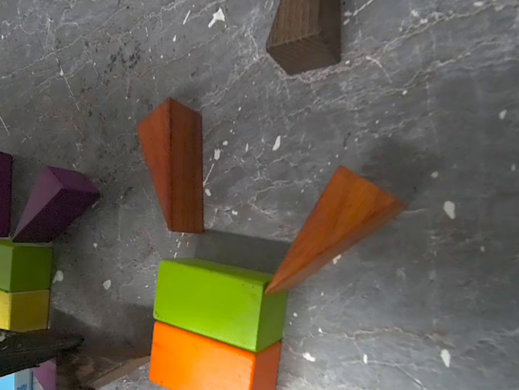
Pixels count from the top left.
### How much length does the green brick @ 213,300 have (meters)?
0.066 meters or so.

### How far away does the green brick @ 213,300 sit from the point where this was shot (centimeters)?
It's roughly 18.1 centimeters from the lens.

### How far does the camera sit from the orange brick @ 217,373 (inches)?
Maybe 7.0 inches.

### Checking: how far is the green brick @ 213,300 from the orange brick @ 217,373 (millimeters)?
Approximately 32 millimeters.

